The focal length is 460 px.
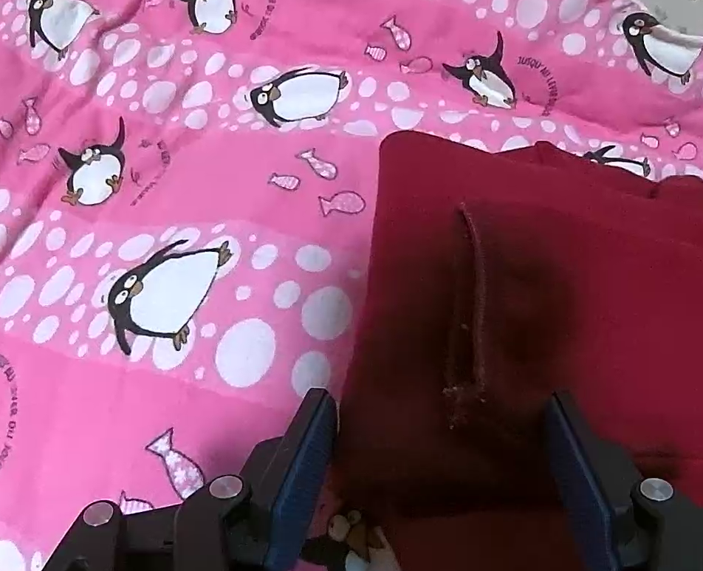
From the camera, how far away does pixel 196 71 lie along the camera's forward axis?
0.247 meters

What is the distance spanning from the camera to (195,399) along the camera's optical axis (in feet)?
0.442

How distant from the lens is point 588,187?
0.531ft

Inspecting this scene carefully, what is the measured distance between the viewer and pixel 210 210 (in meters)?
0.189

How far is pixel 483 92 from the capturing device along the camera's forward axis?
0.840 feet

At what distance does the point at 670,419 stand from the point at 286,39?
281 millimetres

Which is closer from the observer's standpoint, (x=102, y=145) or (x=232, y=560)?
(x=232, y=560)

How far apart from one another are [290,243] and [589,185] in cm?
12.2

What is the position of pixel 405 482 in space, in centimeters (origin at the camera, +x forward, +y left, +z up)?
(10.7, -1.2, -5.0)

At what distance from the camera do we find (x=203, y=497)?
77 millimetres

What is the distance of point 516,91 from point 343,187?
0.139 meters

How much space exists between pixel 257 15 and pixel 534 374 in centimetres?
26.6

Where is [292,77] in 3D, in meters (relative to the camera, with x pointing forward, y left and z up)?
(0.249, 0.039, 0.122)

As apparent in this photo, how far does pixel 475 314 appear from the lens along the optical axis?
0.115 metres

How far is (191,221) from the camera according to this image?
0.187m

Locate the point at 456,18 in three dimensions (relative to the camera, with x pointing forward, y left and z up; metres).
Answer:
(0.234, -0.056, 0.161)

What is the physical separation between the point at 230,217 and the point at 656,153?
0.246 m

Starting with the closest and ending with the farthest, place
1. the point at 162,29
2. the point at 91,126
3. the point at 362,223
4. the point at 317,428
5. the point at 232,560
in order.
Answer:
the point at 232,560
the point at 317,428
the point at 362,223
the point at 91,126
the point at 162,29

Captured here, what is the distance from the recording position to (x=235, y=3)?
0.247 metres

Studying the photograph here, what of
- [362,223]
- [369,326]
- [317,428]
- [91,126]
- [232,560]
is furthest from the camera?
[91,126]

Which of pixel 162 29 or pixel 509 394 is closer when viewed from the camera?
pixel 509 394

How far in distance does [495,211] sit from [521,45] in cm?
16.1

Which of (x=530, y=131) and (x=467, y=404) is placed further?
(x=530, y=131)
